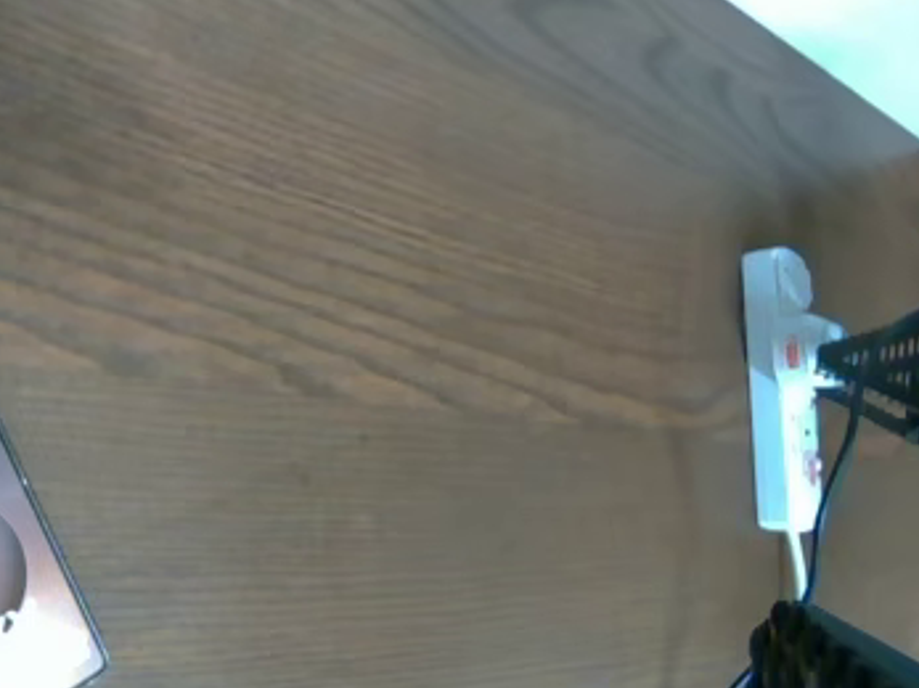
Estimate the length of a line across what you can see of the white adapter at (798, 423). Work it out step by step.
True size ≈ 20.4 cm
Endpoints: (789, 249), (804, 529)
Apparent size = √((804 - 789)² + (529 - 249)²) = 280 px
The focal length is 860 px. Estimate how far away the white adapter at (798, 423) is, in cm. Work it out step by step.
Depth = focal length · true size / apparent size = 860 · 20.4 / 280 = 62.7 cm
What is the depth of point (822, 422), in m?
0.71
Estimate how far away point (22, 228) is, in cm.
31.1
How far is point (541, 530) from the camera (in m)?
0.47
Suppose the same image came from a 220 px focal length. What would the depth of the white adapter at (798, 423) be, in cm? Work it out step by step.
Depth = focal length · true size / apparent size = 220 · 20.4 / 280 = 16.0 cm
